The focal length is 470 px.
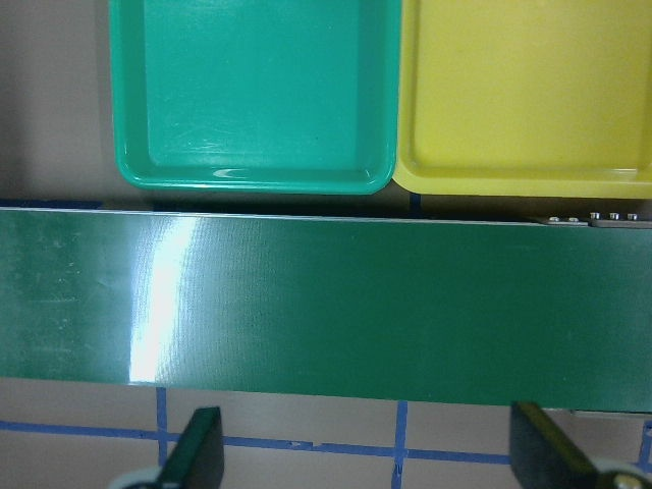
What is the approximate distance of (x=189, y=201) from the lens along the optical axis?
0.45m

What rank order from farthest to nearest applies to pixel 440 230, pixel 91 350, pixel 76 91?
pixel 76 91 → pixel 91 350 → pixel 440 230

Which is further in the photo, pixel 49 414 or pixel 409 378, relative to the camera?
pixel 49 414

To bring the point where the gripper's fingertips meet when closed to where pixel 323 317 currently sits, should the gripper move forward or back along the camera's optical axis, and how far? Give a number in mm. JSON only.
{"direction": "forward", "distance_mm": 230}

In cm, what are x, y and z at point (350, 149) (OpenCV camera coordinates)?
(2.1, -8.7, 43.0)

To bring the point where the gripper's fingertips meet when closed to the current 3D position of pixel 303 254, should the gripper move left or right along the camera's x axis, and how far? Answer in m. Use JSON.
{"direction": "left", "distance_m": 0.032}

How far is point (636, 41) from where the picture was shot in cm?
40.4

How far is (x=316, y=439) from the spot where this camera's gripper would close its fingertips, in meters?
0.35

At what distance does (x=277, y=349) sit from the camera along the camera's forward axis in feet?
1.30

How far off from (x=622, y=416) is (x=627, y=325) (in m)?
0.08

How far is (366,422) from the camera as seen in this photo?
1.560ft

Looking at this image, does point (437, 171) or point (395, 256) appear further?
point (437, 171)

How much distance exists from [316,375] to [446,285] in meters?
0.13

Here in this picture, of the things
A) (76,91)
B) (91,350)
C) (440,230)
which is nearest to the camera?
(440,230)

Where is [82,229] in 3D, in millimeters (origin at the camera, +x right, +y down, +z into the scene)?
(-203, -12, 391)

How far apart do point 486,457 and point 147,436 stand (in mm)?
348

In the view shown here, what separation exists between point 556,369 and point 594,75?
0.833ft

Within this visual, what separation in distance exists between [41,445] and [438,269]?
1.506 ft

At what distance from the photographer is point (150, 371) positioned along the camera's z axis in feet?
1.33

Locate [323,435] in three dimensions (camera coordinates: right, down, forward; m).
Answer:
(-0.005, 0.194, 0.481)

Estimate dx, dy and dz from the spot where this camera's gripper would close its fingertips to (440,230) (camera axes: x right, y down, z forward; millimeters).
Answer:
(76, -68, 212)

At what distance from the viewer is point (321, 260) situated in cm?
38.3

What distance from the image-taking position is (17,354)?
1.347 ft

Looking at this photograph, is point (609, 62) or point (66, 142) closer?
point (609, 62)

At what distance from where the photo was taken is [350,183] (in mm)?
409

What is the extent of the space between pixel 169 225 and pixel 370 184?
0.559ft

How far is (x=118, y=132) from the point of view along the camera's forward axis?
0.43 meters
